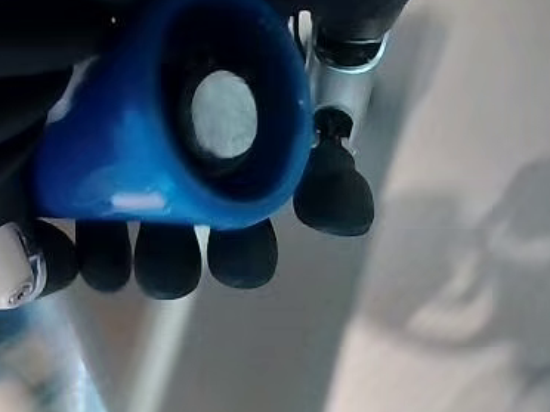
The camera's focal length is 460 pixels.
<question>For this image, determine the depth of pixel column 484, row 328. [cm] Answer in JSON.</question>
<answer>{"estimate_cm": 40.1}</answer>
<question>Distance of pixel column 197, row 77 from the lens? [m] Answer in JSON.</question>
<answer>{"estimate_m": 0.067}</answer>
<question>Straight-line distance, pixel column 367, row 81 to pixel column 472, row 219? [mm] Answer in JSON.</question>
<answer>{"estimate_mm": 335}</answer>
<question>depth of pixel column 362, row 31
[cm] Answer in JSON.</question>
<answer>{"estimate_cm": 10.9}</answer>
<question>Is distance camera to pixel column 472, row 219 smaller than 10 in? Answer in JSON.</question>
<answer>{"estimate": false}</answer>
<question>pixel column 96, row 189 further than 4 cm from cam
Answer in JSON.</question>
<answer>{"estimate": true}</answer>
